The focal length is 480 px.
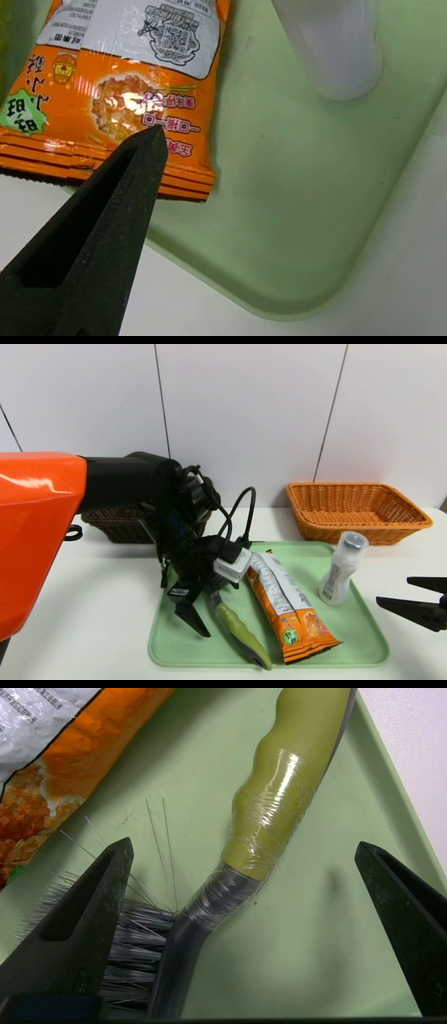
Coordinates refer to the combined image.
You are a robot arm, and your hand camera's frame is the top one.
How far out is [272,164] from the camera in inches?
9.17

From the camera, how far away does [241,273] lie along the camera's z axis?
226 millimetres

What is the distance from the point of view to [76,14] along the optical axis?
0.761ft

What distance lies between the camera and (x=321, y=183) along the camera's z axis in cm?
22.2

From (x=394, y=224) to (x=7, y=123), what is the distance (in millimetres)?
180

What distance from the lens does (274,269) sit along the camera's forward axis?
22.0 cm

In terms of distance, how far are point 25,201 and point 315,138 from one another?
0.536ft

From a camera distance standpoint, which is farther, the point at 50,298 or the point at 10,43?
the point at 10,43

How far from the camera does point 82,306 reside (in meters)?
0.077

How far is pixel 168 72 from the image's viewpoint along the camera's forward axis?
221mm

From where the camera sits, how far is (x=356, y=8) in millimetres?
158

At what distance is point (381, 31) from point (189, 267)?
148mm

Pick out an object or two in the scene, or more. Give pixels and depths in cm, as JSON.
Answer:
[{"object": "packet", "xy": [125, 40], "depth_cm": 22.1}]

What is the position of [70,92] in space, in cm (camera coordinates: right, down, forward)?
(-6.6, -3.3, 22.5)

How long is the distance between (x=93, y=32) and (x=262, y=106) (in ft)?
0.275

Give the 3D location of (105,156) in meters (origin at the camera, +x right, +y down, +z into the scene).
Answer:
(-0.053, -0.006, 0.234)

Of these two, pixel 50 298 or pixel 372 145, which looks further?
pixel 372 145

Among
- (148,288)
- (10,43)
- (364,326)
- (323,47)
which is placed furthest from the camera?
(10,43)
